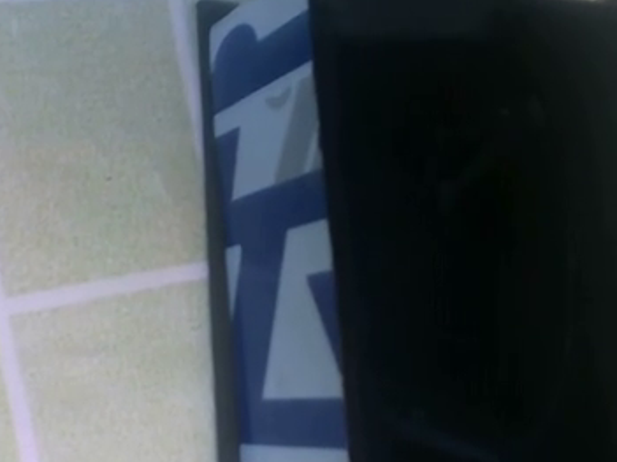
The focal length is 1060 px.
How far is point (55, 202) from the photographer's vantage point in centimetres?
16.9

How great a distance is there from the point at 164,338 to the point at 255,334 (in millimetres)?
16

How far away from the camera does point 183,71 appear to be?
0.183m

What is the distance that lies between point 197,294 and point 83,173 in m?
0.027

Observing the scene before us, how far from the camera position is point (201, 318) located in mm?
178

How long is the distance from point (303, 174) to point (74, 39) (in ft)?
0.157

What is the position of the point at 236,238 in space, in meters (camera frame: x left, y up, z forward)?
(0.012, -0.001, 0.174)

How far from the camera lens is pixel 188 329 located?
17.6cm

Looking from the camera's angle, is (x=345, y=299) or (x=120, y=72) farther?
(x=120, y=72)

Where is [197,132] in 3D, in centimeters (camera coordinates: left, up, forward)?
(1.9, 1.7, 18.3)

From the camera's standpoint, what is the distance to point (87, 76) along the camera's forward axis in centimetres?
17.5

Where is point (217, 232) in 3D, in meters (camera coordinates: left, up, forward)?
(0.015, 0.000, 0.180)

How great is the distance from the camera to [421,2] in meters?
0.137

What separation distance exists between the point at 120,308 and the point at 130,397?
0.048 ft

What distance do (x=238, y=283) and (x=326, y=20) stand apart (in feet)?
0.152

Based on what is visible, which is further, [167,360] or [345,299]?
[167,360]

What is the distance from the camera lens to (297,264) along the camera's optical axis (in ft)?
0.513

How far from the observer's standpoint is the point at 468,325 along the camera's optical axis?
166 mm

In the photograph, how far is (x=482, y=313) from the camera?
168 millimetres

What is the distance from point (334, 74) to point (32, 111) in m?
0.050
